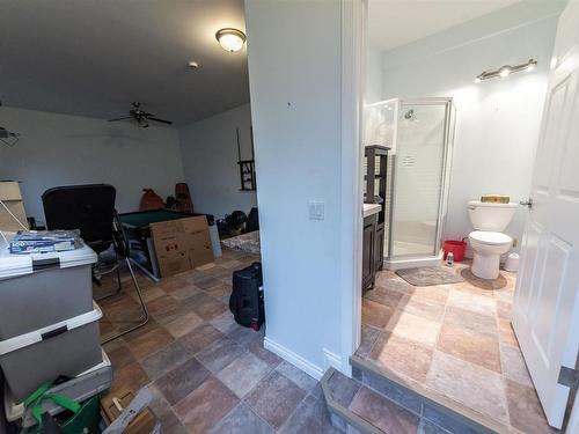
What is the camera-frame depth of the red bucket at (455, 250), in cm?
272.7
